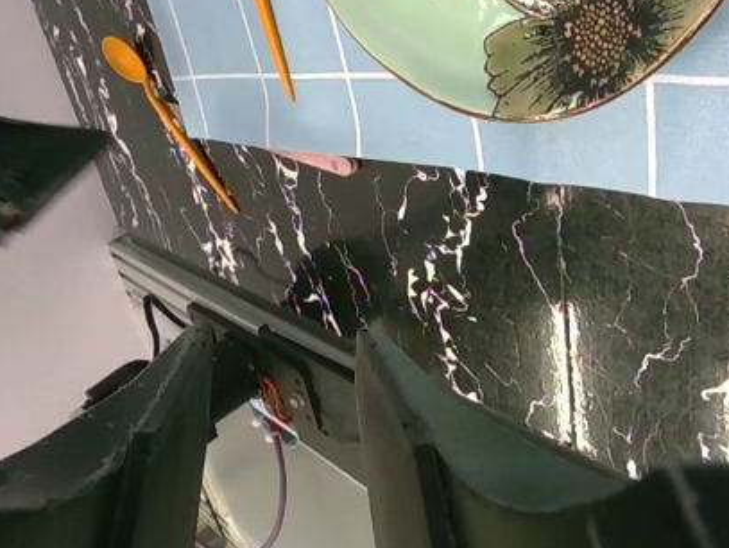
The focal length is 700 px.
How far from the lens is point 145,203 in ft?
2.272

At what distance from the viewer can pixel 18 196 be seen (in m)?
0.396

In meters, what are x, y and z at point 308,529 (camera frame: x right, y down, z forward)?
(-0.063, 0.284, 0.789)

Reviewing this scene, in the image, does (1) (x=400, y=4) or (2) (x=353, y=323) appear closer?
(1) (x=400, y=4)

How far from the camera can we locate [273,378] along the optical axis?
64.7 centimetres

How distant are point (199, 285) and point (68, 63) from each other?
0.259 metres

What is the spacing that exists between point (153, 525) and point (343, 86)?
0.322 m

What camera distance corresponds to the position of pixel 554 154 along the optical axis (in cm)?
30.1

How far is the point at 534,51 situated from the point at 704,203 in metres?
0.083

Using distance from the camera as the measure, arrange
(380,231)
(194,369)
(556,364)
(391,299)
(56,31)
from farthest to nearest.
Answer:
1. (56,31)
2. (391,299)
3. (380,231)
4. (556,364)
5. (194,369)

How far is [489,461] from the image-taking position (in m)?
0.080

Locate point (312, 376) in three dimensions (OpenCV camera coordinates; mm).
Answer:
(-45, 86, 591)

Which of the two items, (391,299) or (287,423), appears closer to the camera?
(391,299)

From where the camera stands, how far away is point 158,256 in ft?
2.522

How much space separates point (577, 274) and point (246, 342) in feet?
1.266

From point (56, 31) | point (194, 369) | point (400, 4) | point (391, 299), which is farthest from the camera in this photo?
point (56, 31)

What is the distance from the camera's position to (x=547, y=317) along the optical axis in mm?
356

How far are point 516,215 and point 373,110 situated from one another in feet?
0.313

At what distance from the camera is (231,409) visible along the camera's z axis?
0.649 m

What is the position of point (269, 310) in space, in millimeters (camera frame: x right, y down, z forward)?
(-82, 31, 597)

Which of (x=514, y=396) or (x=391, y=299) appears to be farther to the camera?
(x=391, y=299)

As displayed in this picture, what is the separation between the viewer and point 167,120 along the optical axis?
55.0 centimetres

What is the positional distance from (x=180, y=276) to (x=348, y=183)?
353mm
